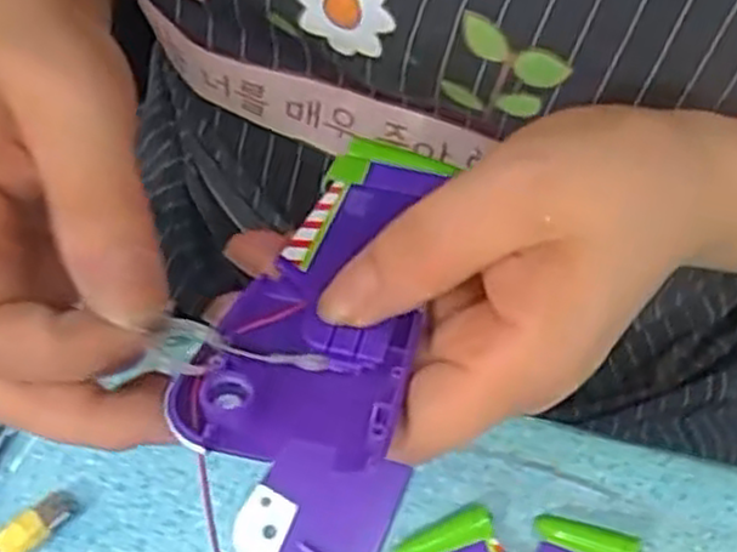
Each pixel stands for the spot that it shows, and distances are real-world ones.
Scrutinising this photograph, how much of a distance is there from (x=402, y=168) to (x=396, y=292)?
6.4 centimetres

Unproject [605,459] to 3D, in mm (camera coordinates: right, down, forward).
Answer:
(91, 70, 322)

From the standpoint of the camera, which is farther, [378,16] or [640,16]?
[378,16]

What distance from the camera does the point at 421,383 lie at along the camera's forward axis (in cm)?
21.0

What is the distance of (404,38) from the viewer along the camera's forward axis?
0.279 metres

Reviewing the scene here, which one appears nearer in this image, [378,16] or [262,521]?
[378,16]

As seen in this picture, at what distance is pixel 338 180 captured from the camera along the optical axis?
0.268 m

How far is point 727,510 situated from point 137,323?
232mm

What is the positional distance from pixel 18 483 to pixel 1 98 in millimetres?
171

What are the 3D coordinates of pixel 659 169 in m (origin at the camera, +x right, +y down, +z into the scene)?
(0.073, -0.026, 0.216)

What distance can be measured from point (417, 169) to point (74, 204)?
103 mm

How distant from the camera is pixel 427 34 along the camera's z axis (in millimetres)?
275

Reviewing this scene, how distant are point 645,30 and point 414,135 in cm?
10.3

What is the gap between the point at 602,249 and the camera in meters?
0.207

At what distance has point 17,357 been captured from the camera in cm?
19.4

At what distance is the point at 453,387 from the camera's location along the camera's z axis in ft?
0.669

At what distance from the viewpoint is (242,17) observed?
0.994ft

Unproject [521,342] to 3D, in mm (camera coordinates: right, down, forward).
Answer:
(36, 16, 200)

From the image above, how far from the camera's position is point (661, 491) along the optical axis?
317 mm

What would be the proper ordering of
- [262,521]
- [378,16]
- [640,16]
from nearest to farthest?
[640,16]
[378,16]
[262,521]

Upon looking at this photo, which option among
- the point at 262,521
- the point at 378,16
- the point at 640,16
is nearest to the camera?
the point at 640,16
